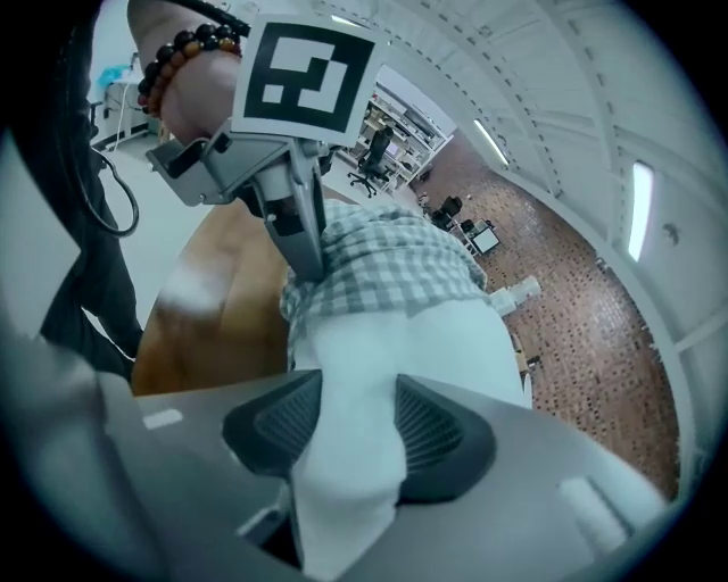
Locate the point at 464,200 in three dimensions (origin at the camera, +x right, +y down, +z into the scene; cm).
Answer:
(268.9, -234.1, 384.6)

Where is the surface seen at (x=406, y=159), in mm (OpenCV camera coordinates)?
(949, -2801, 3132)

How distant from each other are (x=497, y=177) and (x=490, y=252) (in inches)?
87.44

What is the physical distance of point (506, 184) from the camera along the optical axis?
288.3 centimetres

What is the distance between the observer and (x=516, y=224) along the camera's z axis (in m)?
2.510

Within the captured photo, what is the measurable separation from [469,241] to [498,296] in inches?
50.32

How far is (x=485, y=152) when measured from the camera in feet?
9.578

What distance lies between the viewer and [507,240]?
2.610m

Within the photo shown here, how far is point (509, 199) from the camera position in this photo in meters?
2.767

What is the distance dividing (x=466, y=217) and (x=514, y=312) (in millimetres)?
2576

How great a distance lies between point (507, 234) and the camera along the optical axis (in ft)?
8.639

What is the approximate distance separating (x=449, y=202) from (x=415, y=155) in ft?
4.243

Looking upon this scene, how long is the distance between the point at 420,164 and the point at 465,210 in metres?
1.642

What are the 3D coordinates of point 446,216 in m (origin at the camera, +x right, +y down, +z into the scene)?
(1.824, -1.585, 3.361)

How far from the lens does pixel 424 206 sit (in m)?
5.020

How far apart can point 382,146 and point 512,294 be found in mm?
2897

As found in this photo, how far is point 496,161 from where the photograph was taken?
295.8 cm

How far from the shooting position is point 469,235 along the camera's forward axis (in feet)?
9.556
